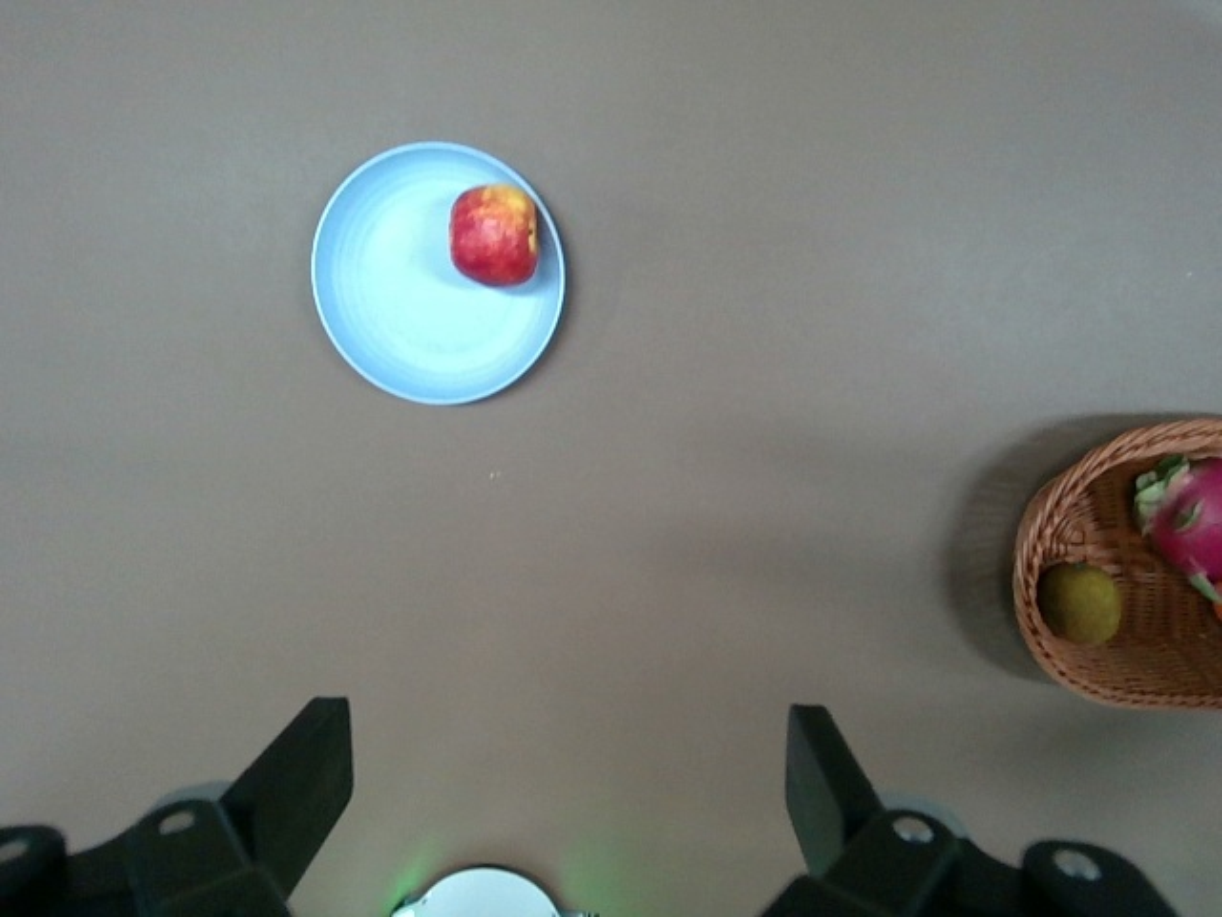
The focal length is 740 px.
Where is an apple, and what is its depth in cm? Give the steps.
Pixel: (493, 218)
Opposite edges: (493, 184), (493, 285)
Size in pixels = 285 - 184 = 101 px
True size ≈ 7.2 cm
Depth = focal length · true size / size in pixels = 740 · 7.2 / 101 = 52.8 cm
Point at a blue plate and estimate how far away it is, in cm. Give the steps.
Pixel: (434, 335)
Opposite edges: (438, 142), (438, 404)
Size in pixels = 404 - 142 = 262 px
True size ≈ 20.2 cm
Depth = focal length · true size / size in pixels = 740 · 20.2 / 262 = 57.1 cm
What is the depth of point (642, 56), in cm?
57.2
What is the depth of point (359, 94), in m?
0.576
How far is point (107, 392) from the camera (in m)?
0.620
